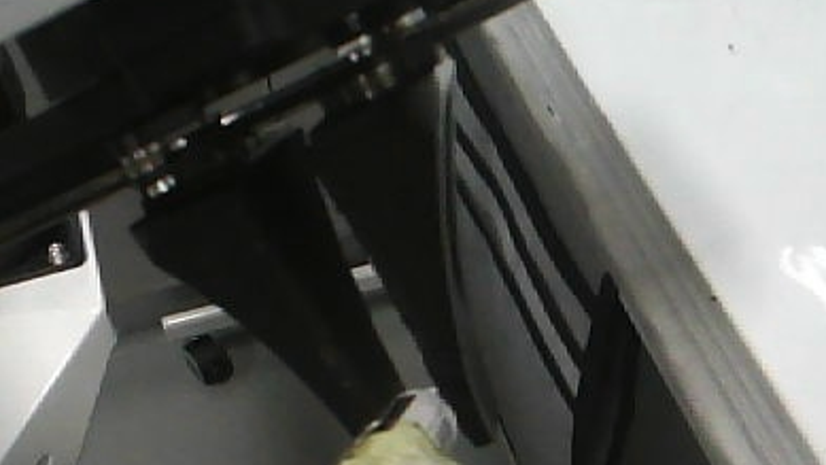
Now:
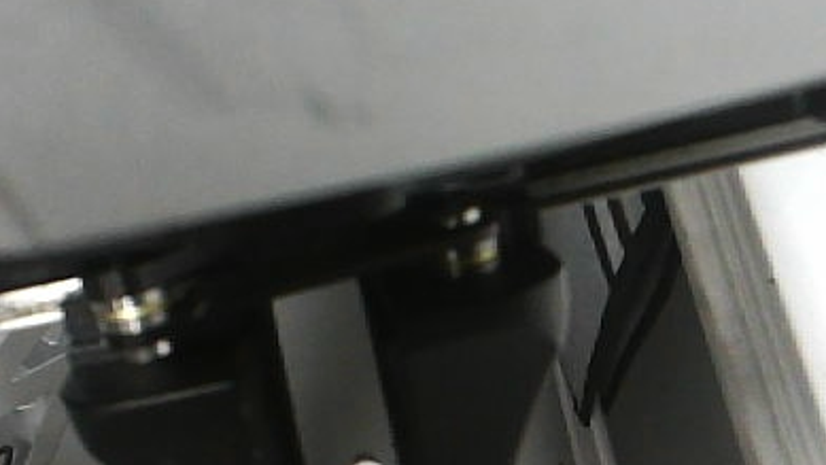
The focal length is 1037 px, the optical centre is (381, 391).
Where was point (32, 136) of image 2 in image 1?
moved
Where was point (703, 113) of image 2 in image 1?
out of view
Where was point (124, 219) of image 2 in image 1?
moved
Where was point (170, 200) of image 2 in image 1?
moved
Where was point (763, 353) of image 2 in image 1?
[717, 363]
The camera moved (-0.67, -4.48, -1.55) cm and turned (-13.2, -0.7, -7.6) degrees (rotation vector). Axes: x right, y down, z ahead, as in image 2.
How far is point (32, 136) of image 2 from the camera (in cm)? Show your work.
In image 1: it moved, so can't triangulate
Depth ≈ 6.1 cm
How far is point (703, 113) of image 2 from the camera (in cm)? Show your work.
In image 1: out of view, so can't triangulate
Depth ≈ 12.0 cm
